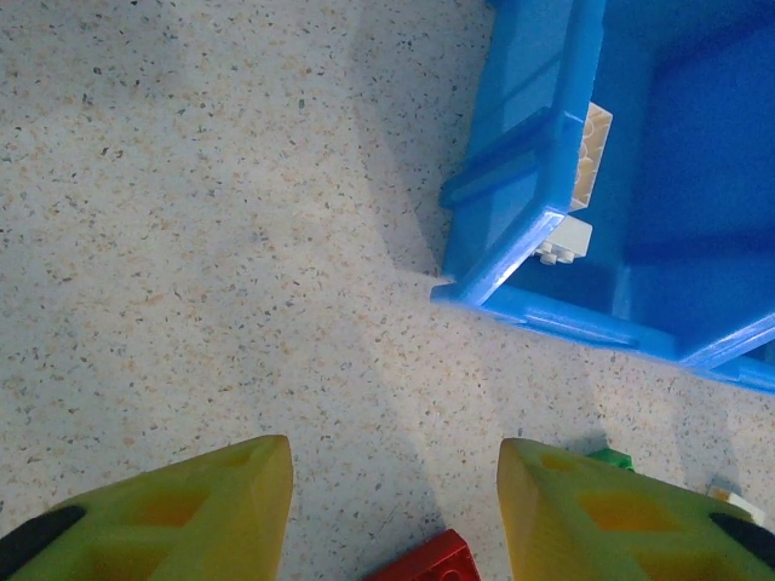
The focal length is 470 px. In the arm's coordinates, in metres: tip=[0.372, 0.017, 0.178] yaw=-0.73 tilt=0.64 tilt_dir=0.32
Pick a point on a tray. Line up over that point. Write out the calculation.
Tray: at (521, 231)
Where the gripper would land: (286, 376)
Gap right in the image ≈ 0.076 m
Gap up in the image ≈ 0.063 m
Image right, in the arm's axes = (cos(yaw), sin(yaw)) = (cos(-0.73), sin(-0.73)) = (0.745, -0.667)
Image up, in the arm's axes = (-sin(yaw), cos(yaw)) = (0.667, 0.745)
Move = gap right × image right + gap up × image up = 0.076 × (0.745, -0.667) + 0.063 × (0.667, 0.745) = (0.099, -0.004) m
New position = tip + move = (0.372, 0.017) + (0.099, -0.004) = (0.471, 0.013) m
Length of the move = √(0.099² + (-0.004)²) = 0.099 m
Lined up already (within 0.02 m)? 0.099 ≥ 0.02, so no
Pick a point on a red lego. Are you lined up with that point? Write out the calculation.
Red lego: at (426, 561)
Where the gripper would land: (286, 376)
Gap right in the image ≈ 0.073 m
Gap up in the image ≈ -0.100 m
Image right, in the arm's axes = (cos(yaw), sin(yaw)) = (cos(-0.73), sin(-0.73)) = (0.745, -0.667)
Image up, in the arm's axes = (-sin(yaw), cos(yaw)) = (0.667, 0.745)
Move = gap right × image right + gap up × image up = 0.073 × (0.745, -0.667) + (-0.100) × (0.667, 0.745) = (-0.012, -0.123) m
New position = tip + move = (0.372, 0.017) + (-0.012, -0.123) = (0.360, -0.106) m
Length of the move = √((-0.012)² + (-0.123)²) = 0.124 m
Lined up (within 0.02 m)? 0.124 ≥ 0.02, so no
